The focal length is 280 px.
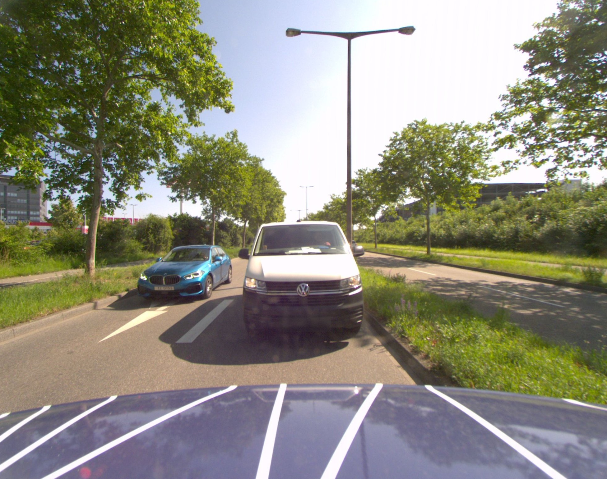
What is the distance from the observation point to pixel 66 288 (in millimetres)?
7894

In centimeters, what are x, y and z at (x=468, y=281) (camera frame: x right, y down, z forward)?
(659, 173, 1196)

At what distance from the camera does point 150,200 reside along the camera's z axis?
475 inches

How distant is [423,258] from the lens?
848 inches

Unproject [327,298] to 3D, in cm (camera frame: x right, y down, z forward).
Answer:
(31, 83, 395)

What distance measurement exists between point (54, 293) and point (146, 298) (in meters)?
2.38

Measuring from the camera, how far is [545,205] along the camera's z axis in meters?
30.4

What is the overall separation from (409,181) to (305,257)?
22.6m

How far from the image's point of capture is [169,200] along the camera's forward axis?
852 inches

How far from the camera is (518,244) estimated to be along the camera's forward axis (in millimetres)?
29519

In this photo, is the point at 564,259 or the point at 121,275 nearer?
the point at 121,275

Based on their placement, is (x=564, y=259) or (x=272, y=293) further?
(x=564, y=259)

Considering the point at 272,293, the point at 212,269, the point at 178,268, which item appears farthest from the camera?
the point at 212,269

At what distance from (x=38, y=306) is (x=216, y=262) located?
4170mm

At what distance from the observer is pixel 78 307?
6.07 meters

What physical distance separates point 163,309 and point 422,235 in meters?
49.2

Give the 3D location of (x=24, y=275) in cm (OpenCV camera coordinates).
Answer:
(-1320, 168, 1238)

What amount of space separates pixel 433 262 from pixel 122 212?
716 inches

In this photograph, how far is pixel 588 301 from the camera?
28.1 feet

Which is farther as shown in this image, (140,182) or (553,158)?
(553,158)

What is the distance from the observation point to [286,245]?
6.21 metres

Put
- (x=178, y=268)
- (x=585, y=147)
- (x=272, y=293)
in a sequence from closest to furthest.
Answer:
(x=272, y=293)
(x=178, y=268)
(x=585, y=147)

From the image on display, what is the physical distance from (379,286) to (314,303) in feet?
15.9
